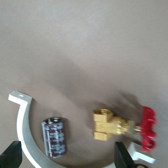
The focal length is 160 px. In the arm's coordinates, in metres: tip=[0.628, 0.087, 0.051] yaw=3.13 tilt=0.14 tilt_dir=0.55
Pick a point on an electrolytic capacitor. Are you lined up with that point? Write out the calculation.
Electrolytic capacitor: at (54, 137)
Where the gripper would land: (75, 127)
Error right in the image ~ -0.024 m
Error up in the image ~ -0.002 m
Image right, in the arm's axes = (cos(yaw), sin(yaw)) = (cos(3.13), sin(3.13)) = (-1.000, 0.012)
Image up, in the arm's axes = (-sin(yaw), cos(yaw)) = (-0.012, -1.000)
Move = error right * image right + error up * image up = -0.024 * (-1.000, 0.012) + (-0.002) * (-0.012, -1.000) = (0.024, 0.002) m
New position = tip + move = (0.628, 0.087) + (0.024, 0.002) = (0.652, 0.089) m
Length of the move = sqrt(0.024**2 + 0.002**2) = 0.024 m
Lined up (within 0.02 m)? 0.024 >= 0.02, so no
